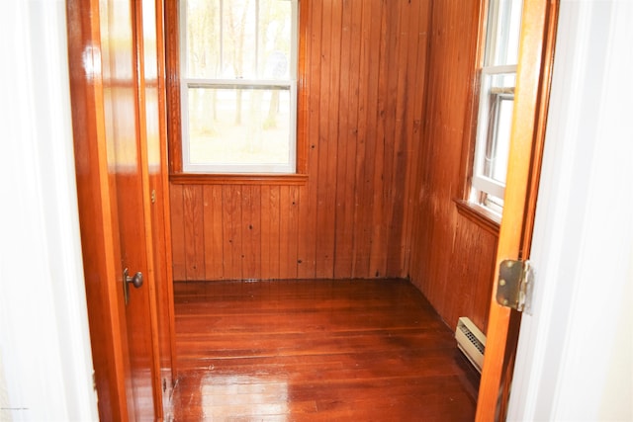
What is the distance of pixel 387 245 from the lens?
4.01 metres

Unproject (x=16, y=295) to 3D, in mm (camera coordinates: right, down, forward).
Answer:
(-469, 133, 754)

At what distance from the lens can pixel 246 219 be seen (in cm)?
383

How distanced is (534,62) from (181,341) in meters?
2.62

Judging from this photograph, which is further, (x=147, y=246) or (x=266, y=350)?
(x=266, y=350)

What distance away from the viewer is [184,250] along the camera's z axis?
383 centimetres

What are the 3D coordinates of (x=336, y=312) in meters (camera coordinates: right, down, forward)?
(0.14, 0.72, 3.41)

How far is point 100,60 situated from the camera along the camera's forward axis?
0.86 m

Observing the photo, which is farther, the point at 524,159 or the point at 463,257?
the point at 463,257

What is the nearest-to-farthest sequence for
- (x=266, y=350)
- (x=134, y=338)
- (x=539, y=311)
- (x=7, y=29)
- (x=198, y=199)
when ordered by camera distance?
(x=7, y=29) → (x=539, y=311) → (x=134, y=338) → (x=266, y=350) → (x=198, y=199)

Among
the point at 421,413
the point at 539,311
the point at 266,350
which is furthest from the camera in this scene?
the point at 266,350

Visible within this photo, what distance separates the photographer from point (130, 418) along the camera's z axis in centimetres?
141

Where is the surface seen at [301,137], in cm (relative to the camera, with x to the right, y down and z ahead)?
(-12, -56, 372)

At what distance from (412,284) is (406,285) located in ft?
0.16

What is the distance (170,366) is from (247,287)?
145 centimetres

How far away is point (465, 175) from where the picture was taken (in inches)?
117

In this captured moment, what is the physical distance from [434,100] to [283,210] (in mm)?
1417

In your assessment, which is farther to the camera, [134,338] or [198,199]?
[198,199]

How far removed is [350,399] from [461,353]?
0.84 m

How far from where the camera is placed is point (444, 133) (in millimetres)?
3322

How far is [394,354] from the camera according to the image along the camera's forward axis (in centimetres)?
286

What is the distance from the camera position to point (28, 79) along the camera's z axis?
703mm

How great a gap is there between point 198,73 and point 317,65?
89 cm
